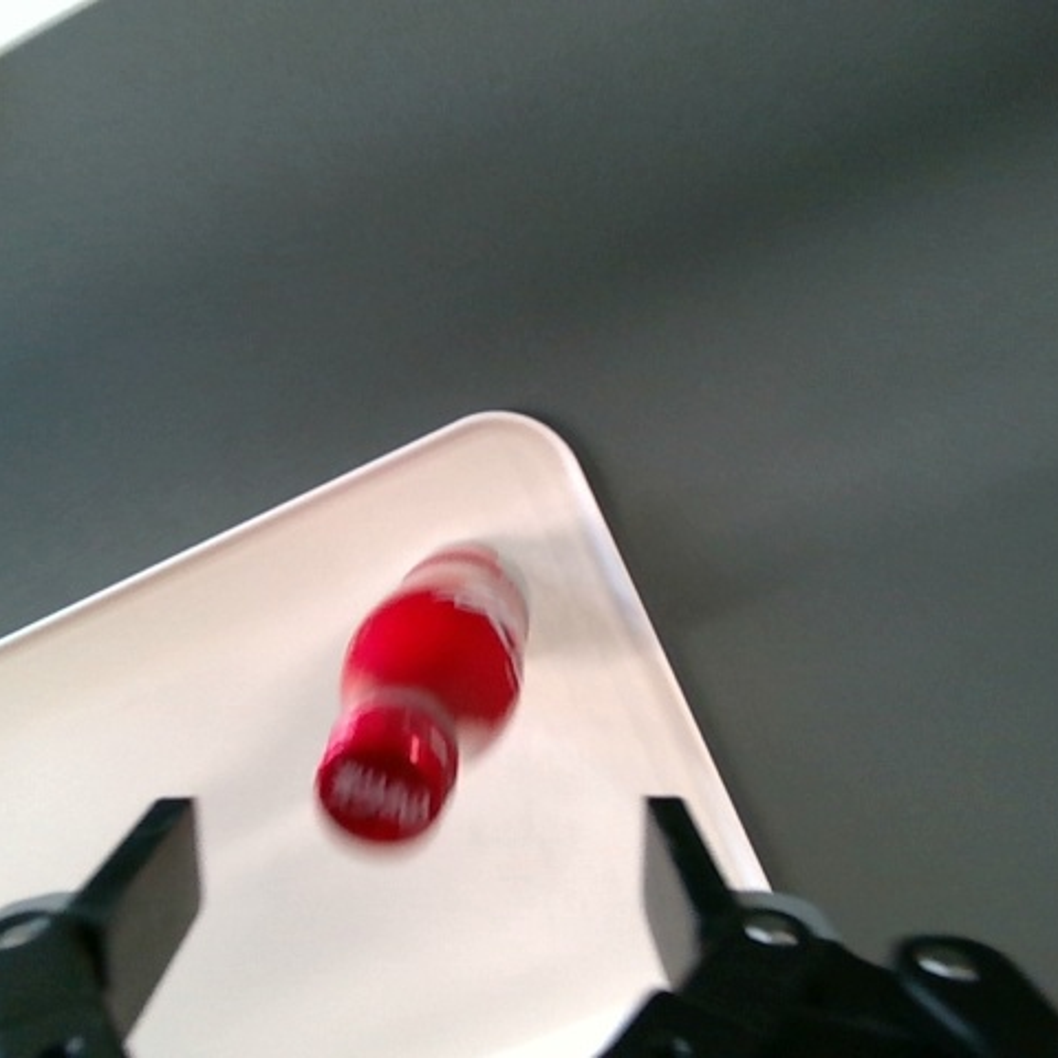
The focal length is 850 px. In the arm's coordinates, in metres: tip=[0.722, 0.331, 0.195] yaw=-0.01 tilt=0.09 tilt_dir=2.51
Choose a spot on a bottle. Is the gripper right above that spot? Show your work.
Bottle: pixel (408, 704)
Spot straight below the gripper: (434, 748)
Error right in the image: about -0.008 m
Error up in the image: about 0.007 m
Image right, in the arm's axes = (cos(yaw), sin(yaw)) = (cos(-0.01), sin(-0.01)) = (1.000, -0.010)
Image up, in the arm's axes = (-sin(yaw), cos(yaw)) = (0.010, 1.000)
Move = error right * image right + error up * image up = -0.008 * (1.000, -0.010) + 0.007 * (0.010, 1.000) = (-0.008, 0.007) m
Goal = tip + move = (0.722, 0.331) + (-0.008, 0.007) = (0.714, 0.338) m
Distance to move = sqrt((-0.008)^2 + 0.007^2) = 0.011 m
Lined up (within 0.02 m)? 0.011 < 0.02, so yes
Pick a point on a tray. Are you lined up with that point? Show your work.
Tray: pixel (80, 726)
Spot straight below the gripper: (434, 748)
Error right in the image: about -0.171 m
Error up in the image: about -0.043 m (measured in the arm's xy plane; from this camera angle, the point appears above the landing spot)
Image right, in the arm's axes = (cos(yaw), sin(yaw)) = (cos(-0.01), sin(-0.01)) = (1.000, -0.010)
Image up, in the arm's axes = (-sin(yaw), cos(yaw)) = (0.010, 1.000)
Move = error right * image right + error up * image up = -0.171 * (1.000, -0.010) + (-0.043) * (0.010, 1.000) = (-0.171, -0.041) m
Goal = tip + move = (0.722, 0.331) + (-0.171, -0.041) = (0.551, 0.290) m
Distance to move = sqrt((-0.171)^2 + (-0.041)^2) = 0.176 m
Lined up (within 0.02 m)? 0.176 >= 0.02, so no
